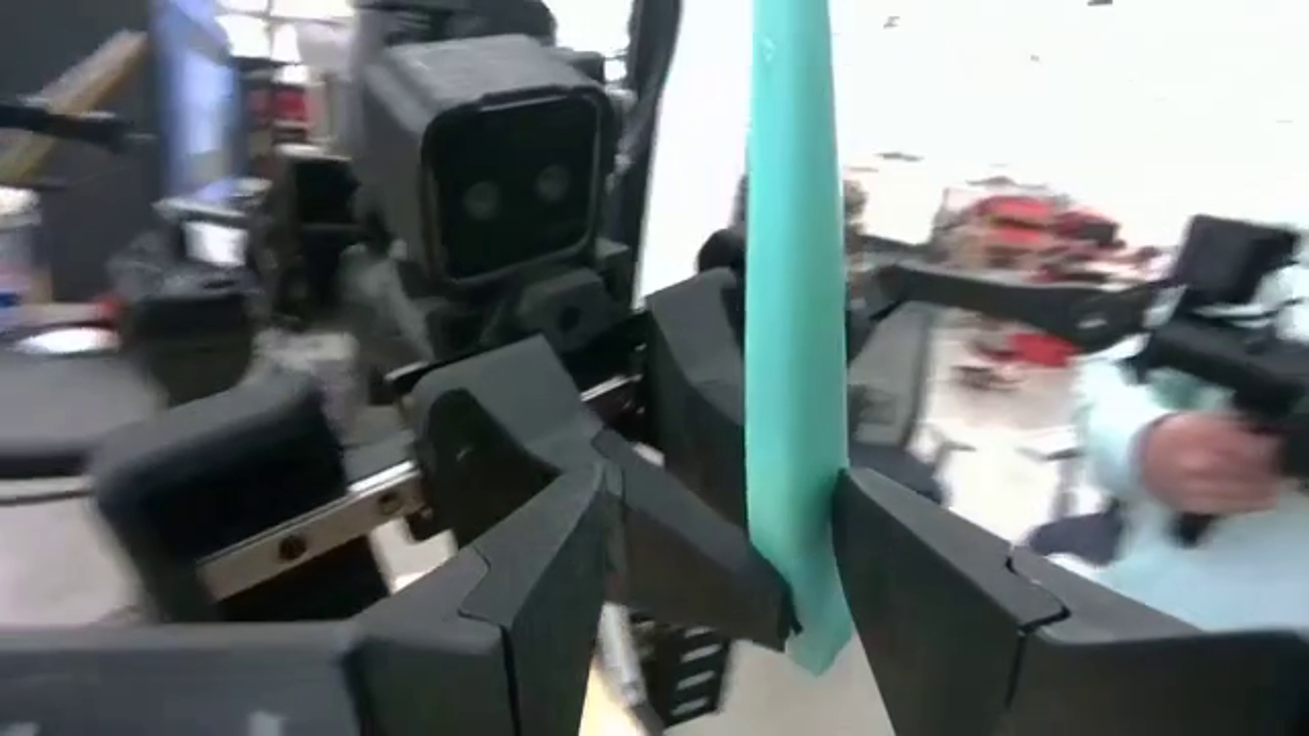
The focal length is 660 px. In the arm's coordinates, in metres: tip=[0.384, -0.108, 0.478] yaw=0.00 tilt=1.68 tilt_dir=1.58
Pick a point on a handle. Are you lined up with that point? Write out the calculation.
Handle: pixel (794, 307)
Spot straight below the gripper: (714, 536)
Error right in the image ≈ 0.005 m
Error up in the image ≈ -0.009 m (measured parallel to the ground, though from here the point appears above the landing spot)
Image right, in the arm's axes = (cos(yaw), sin(yaw)) = (cos(0.00), sin(0.00)) = (1.000, 0.000)
Image up, in the arm's axes = (-sin(yaw), cos(yaw)) = (0.000, 1.000)
Move = error right * image right + error up * image up = 0.005 * (1.000, 0.000) + (-0.009) * (0.000, 1.000) = (0.005, -0.009) m
New position = tip + move = (0.384, -0.108) + (0.005, -0.009) = (0.389, -0.117) m
Distance to move = sqrt(0.005^2 + (-0.009)^2) = 0.010 m
Lined up (within 0.02 m)? 0.010 < 0.02, so yes
